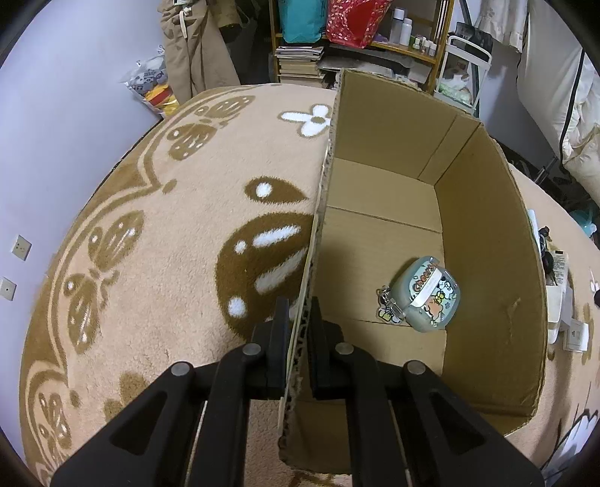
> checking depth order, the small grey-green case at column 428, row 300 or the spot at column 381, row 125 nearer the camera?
The small grey-green case at column 428, row 300 is closer to the camera.
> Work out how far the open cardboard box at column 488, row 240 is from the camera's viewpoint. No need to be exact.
Roughly 13 cm.
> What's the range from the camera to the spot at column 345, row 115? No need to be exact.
It's 19 cm away.
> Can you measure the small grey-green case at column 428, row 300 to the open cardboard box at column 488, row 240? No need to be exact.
Looks like 7 cm.
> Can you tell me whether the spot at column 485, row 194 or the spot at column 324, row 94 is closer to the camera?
The spot at column 485, row 194, by the look of it.
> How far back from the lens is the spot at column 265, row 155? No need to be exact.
I'd estimate 26 cm.
